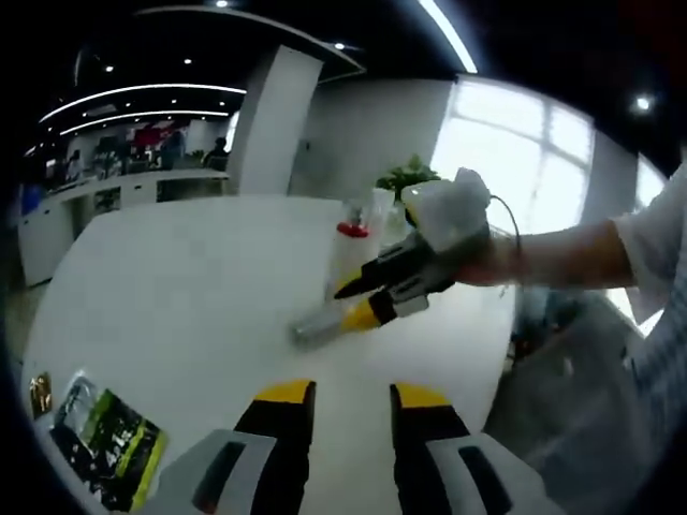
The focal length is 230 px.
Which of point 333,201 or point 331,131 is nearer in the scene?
point 333,201

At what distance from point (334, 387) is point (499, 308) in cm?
51.2

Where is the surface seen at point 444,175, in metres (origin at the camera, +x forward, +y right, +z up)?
(2.076, 0.948, 1.104)

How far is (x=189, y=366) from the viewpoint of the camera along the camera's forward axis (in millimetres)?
183

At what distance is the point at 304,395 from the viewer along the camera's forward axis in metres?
0.09

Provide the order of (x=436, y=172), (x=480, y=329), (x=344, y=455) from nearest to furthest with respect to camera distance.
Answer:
(x=344, y=455) < (x=480, y=329) < (x=436, y=172)

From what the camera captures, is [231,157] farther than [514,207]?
Yes

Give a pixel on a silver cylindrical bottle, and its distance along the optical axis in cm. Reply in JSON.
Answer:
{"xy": [316, 325], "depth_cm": 26.8}

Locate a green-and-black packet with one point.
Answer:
[107, 442]

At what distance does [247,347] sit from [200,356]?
0.196 ft

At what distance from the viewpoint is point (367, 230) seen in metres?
0.31

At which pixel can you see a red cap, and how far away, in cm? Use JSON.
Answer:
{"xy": [352, 230], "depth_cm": 29.9}

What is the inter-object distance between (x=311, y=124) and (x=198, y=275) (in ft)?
12.19

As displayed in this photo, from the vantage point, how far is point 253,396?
0.605ft

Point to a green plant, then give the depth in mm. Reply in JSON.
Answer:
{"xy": [406, 176], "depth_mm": 1008}

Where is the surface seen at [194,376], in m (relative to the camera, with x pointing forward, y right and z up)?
(0.176, -0.164, -0.098)

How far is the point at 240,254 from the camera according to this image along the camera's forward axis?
43.4 centimetres

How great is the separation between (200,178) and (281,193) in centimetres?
116.5

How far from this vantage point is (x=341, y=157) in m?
2.81

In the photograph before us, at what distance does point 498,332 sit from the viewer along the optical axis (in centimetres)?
40.7

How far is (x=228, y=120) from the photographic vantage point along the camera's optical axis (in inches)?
137.25
